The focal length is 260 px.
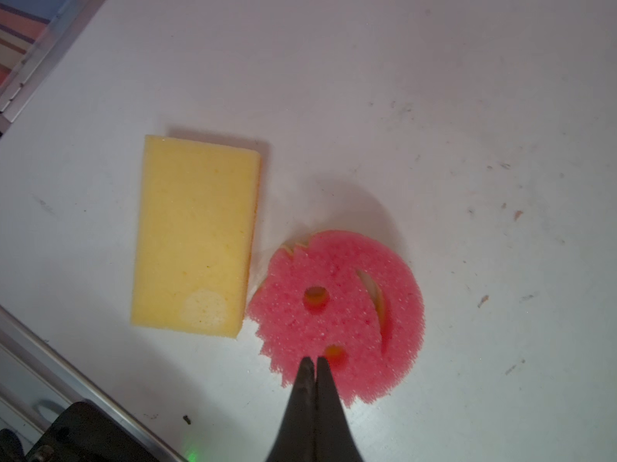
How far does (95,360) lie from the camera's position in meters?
0.189

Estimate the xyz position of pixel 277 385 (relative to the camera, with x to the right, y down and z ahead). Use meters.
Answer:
(-0.023, 0.108, 0.194)

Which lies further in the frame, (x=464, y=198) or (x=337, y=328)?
(x=464, y=198)

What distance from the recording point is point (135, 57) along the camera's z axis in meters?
0.171

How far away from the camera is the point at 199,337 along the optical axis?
0.621 ft

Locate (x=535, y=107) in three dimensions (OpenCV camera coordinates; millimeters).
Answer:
(160, -82, 179)

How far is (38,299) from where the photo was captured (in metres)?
0.184

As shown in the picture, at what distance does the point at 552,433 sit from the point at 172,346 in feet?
0.974

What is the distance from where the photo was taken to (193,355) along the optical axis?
0.190 metres

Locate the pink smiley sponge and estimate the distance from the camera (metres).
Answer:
(340,311), 0.155 metres

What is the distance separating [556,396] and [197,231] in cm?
28.9

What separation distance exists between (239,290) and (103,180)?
11.8 cm

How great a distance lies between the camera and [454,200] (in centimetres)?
18.4

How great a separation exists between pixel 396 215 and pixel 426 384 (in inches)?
4.82

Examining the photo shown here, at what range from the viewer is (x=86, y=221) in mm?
180

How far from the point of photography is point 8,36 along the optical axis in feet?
0.593
